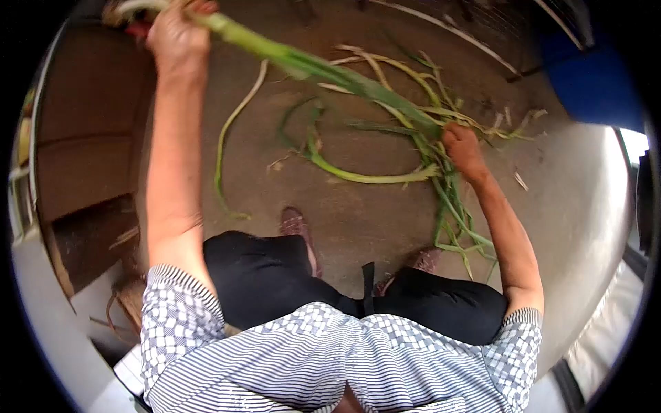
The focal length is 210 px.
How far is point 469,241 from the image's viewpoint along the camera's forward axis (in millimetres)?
502

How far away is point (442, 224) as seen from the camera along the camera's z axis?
512 mm

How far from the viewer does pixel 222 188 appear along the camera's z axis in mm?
607

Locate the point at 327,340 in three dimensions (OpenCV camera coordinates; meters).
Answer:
(-0.005, 0.161, 0.213)

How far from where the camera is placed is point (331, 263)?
1.956 ft

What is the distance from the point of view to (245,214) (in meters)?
0.609

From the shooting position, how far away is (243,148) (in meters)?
0.565

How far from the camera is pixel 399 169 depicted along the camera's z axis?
0.500 m

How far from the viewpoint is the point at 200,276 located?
0.572 ft

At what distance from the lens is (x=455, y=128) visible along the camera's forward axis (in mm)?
288

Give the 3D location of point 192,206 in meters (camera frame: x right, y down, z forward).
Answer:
(-0.160, 0.003, 0.207)

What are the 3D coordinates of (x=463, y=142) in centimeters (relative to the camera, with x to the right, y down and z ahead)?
(20.3, -9.5, 26.9)
